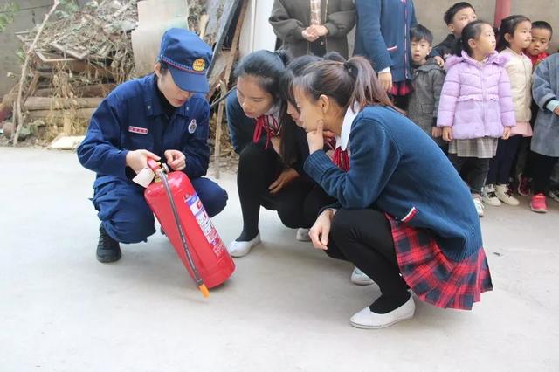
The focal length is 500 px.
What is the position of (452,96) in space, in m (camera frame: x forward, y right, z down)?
(3.17, 1.08, -0.56)

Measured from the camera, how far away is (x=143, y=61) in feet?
16.2

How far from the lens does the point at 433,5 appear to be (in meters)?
3.85

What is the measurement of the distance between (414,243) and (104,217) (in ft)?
4.30

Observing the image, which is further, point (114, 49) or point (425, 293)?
point (114, 49)

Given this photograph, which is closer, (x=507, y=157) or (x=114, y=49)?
(x=507, y=157)

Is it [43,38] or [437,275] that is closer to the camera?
[437,275]

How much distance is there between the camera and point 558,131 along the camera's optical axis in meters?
3.21

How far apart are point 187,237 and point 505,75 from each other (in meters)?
2.37

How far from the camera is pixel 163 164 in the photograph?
2.04m

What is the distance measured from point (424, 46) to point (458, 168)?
0.85 m

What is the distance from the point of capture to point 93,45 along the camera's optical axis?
5.24m

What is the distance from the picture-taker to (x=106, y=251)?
236 cm

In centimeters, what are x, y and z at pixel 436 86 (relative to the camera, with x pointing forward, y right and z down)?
(329, 102, -65)

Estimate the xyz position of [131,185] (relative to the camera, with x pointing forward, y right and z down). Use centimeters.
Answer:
(226, -66, 0)

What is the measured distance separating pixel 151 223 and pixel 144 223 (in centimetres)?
4

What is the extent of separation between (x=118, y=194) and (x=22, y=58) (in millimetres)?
4394

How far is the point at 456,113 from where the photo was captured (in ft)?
10.5

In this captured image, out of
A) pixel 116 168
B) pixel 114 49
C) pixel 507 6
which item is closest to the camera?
pixel 116 168

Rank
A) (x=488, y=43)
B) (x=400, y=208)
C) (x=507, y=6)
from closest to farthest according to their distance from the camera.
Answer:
(x=400, y=208) < (x=488, y=43) < (x=507, y=6)

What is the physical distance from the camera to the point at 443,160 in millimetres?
1754

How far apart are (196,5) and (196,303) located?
4.02 meters

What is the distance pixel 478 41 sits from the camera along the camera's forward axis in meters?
3.10
